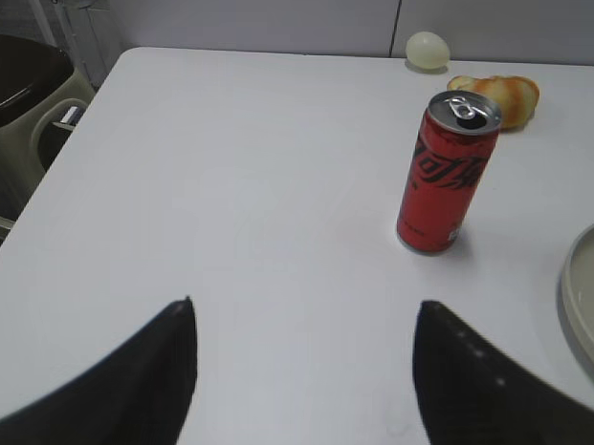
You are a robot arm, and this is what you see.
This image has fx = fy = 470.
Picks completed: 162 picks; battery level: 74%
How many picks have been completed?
162 picks
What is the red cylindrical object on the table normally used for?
It holds a beverage for someone to drink.
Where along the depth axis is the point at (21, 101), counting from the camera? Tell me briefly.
Roughly 90.1 centimeters from the viewpoint.
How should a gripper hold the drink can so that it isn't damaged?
Gently around its sides, without crushing
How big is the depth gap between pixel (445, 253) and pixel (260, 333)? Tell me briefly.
I'd say 6.0 centimeters.
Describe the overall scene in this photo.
A white tabletop has a red can standing on its right side, with a bread-like item and a pale rounded object near the far edge. Part of a light-coloured round item shows at the right edge, and a dark-topped object sits beyond the table at the upper left. Two dark, blurry gripper fingers reach in from the bottom.
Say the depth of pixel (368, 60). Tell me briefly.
68.2 centimeters.
